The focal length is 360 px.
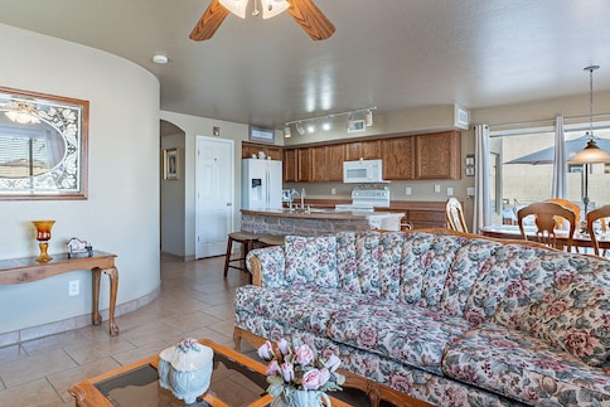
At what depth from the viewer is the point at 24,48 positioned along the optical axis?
8.72 feet

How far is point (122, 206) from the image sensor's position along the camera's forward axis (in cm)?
343

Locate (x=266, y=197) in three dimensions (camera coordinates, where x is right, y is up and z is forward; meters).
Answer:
(-0.78, 0.13, 7.07)

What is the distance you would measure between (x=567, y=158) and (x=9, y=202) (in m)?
6.23

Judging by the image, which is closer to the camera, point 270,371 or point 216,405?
point 270,371

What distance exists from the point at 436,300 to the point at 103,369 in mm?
2259

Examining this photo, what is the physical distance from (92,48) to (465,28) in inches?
123

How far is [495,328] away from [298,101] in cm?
386

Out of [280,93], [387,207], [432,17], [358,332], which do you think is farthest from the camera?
[387,207]

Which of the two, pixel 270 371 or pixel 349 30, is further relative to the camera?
pixel 349 30

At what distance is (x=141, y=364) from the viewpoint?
1.70 meters

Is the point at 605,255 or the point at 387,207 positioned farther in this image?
the point at 387,207

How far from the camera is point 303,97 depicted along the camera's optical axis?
493cm

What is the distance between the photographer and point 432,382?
1808 mm

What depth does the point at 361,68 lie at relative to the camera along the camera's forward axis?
12.5 ft

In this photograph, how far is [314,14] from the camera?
1.88 m

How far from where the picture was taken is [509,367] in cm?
162

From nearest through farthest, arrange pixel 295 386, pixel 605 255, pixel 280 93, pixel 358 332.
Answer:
pixel 295 386, pixel 358 332, pixel 605 255, pixel 280 93

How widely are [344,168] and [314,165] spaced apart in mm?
784

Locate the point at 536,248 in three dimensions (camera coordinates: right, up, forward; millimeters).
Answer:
(1396, -274, 2401)

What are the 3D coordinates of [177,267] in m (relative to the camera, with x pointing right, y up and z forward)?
(-1.99, -0.99, 5.47)

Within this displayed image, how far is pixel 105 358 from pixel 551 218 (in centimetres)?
388

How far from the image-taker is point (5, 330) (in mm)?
2605
